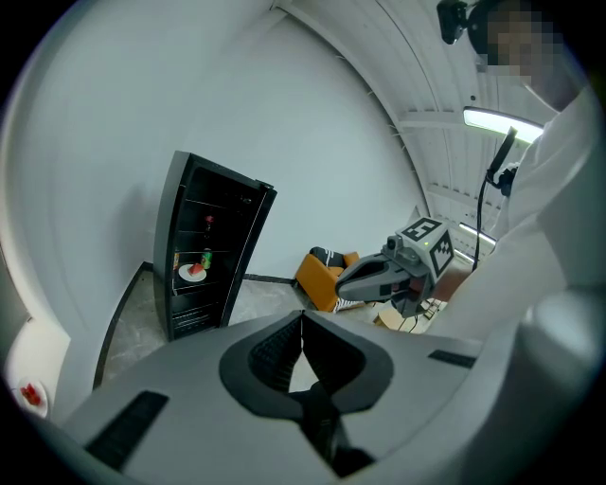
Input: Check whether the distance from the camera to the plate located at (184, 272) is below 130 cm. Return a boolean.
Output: True
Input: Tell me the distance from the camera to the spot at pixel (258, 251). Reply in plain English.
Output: The spot at pixel (258, 251) sits about 151 cm away.
